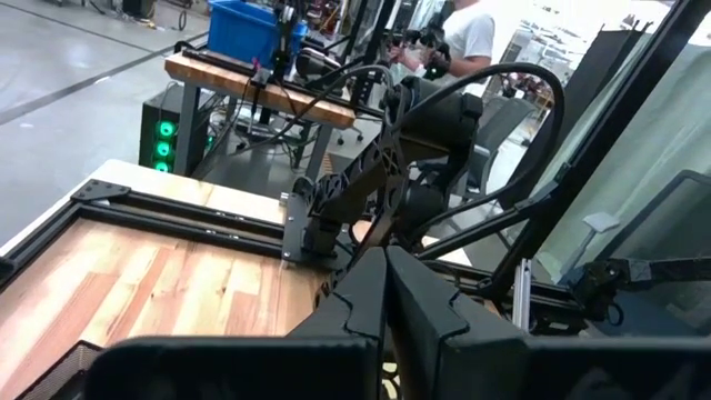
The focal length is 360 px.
How far is the surface at (77, 128) from where the picture was taken? Tell me briefly.
2.27 m from the camera.

Which is further off, the surface at (678, 196) or the surface at (588, 147)? Tell me briefly.
It would be the surface at (678, 196).

Estimate the camera's range to the surface at (74, 109). Tell me briefly.
2.46 m.

Straight-line distance, the surface at (74, 109) to the surface at (77, 128)? Tell me briefly.
Approximately 0.30 m.

Quick one: depth of the surface at (632, 180)? Tell me briefly.
Depth: 2.39 m.

